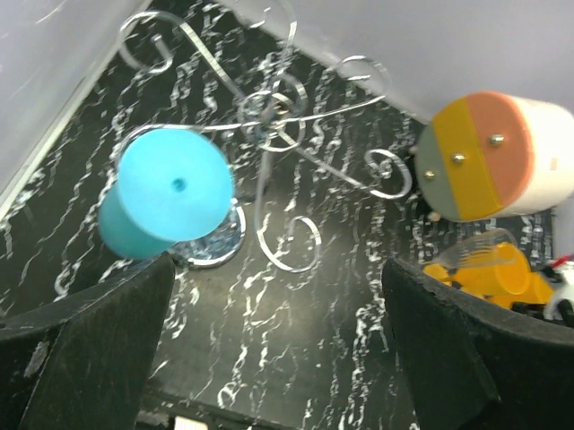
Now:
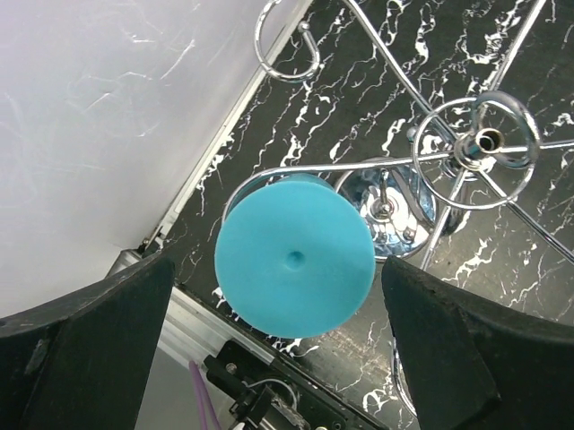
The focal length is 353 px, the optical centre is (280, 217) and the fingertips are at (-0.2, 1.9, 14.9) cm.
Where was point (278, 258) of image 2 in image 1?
[164, 184]
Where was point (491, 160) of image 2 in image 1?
[283, 122]
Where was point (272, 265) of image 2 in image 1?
[163, 191]
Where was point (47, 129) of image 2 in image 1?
out of view
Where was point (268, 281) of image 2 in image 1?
[157, 203]
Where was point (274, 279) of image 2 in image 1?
[162, 200]
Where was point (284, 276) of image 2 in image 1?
[173, 197]
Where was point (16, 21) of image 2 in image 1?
out of view
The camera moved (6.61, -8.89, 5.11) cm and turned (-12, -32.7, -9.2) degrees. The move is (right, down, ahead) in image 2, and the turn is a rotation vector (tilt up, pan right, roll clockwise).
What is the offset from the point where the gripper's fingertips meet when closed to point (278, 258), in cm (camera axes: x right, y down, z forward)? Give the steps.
In image 1: (164, 184)
Lens distortion: small
With the camera's turn undone = (164, 184) rotated by (12, 32.7, 9.2) degrees = (384, 104)
Disparity in y = 104 - 258 = -154 px
Pixels from centre = 104 - 217 = -113 px
Depth = (focal length * move down - pixels from centre * move ahead) / disparity = (353 * (-8.89) - (-113) * 5.11) / (-154) = (-3138.17 - (-577.43)) / (-154) = -2560.74 / (-154) = 16.6 cm
Right of the camera = (x - centre x) * depth / focal length = (278 - 280) * 16.6 / 353 = -0.1 cm
Down from the camera = (y - centre y) * depth / focal length = (258 - 217) * 16.6 / 353 = 1.9 cm
Offset = (right, down, depth) - fingertips = (-0.1, 1.9, 16.6) - (-0.2, 1.9, 14.9) = (0.1, 0.0, 1.7) cm
Between the fingers? maybe
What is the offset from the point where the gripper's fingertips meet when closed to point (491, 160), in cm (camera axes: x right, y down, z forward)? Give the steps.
In image 1: (283, 122)
Lens distortion: small
With the camera's turn undone = (283, 122) rotated by (12, 32.7, 9.2) degrees = (553, 25)
Disparity in y = 25 - 160 = -135 px
Pixels from centre = 25 - 217 = -192 px
Depth = (focal length * move down - pixels from centre * move ahead) / disparity = (353 * (-8.89) - (-192) * 5.11) / (-135) = (-3138.17 - (-981.12)) / (-135) = -2157.05 / (-135) = 16.0 cm
Right of the camera = (x - centre x) * depth / focal length = (491 - 280) * 16.0 / 353 = 9.6 cm
Down from the camera = (y - centre y) * depth / focal length = (160 - 217) * 16.0 / 353 = -2.6 cm
Offset = (right, down, depth) - fingertips = (9.6, -2.6, 16.0) - (-0.2, 1.9, 14.9) = (9.8, -4.5, 1.1) cm
Between the fingers? no
